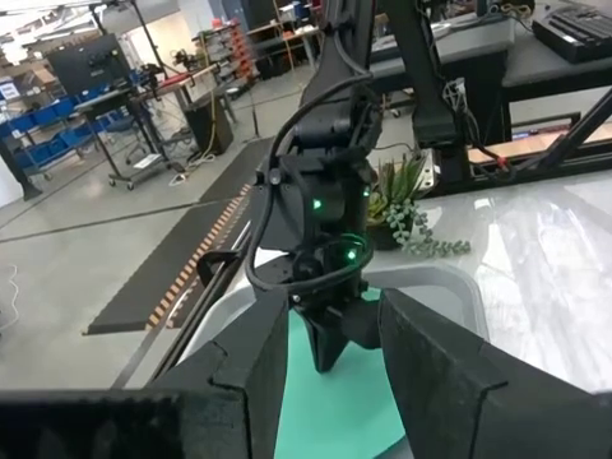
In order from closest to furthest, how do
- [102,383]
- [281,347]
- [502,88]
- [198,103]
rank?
[281,347] < [502,88] < [102,383] < [198,103]

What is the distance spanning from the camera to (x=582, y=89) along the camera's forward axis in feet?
5.247

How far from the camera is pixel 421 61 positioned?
1.805 ft

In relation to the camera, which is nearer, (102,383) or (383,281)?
(383,281)

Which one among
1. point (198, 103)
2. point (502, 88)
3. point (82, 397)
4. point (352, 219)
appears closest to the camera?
point (82, 397)

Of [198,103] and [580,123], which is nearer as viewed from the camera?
[580,123]

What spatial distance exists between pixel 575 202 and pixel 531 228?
0.119m

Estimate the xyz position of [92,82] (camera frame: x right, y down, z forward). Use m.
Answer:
(-2.717, -1.872, 5.168)

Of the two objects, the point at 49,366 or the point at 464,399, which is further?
the point at 49,366

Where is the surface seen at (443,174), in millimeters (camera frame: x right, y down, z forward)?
(299, -121, 911)

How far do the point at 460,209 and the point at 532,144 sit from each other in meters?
0.362

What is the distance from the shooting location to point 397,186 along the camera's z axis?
0.782m

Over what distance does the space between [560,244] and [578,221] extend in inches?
3.21

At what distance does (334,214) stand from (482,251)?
45.1 cm

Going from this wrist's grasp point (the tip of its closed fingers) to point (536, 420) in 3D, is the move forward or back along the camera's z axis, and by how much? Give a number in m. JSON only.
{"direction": "back", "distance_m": 0.062}

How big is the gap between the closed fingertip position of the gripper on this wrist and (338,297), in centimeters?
29.8

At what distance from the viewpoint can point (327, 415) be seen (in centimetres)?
47.4

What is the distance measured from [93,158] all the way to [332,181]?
7.355 m

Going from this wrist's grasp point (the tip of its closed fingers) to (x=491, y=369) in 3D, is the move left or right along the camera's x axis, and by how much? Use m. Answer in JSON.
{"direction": "right", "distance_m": 0.021}

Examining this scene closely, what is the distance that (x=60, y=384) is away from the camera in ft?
7.832

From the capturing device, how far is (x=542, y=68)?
5.495ft

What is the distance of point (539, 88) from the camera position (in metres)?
1.641

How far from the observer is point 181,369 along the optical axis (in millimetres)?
64

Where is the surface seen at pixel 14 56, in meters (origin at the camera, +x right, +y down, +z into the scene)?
(-4.165, -2.469, 5.766)

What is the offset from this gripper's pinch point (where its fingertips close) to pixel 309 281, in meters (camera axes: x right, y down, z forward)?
(-0.005, 0.024, 0.246)

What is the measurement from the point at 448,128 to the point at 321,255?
1.209ft

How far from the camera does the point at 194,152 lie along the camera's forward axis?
562.9cm
